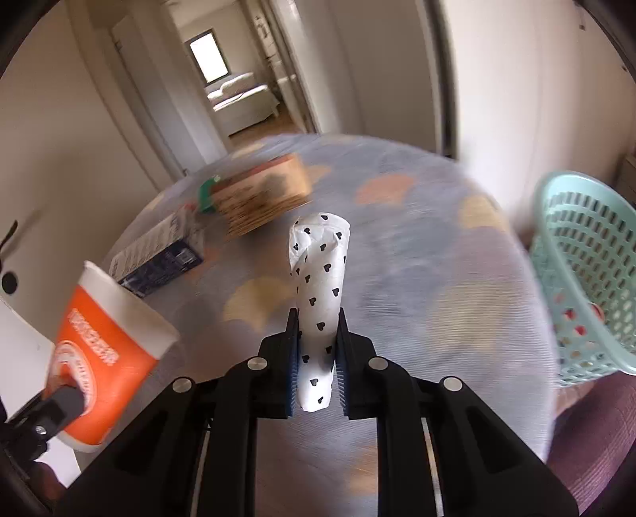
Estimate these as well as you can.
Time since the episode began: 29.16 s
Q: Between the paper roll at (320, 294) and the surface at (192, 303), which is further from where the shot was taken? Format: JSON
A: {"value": "surface at (192, 303)"}
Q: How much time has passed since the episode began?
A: 29.16 seconds have passed since the episode began.
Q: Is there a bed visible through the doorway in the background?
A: Yes, there is
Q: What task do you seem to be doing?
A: Picking up or moving a rolled item
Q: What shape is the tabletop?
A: The tabletop is rounded.
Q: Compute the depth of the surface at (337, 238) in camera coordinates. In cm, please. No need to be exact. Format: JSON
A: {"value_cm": 10}
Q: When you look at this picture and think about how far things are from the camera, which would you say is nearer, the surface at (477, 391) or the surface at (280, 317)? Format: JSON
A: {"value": "surface at (477, 391)"}
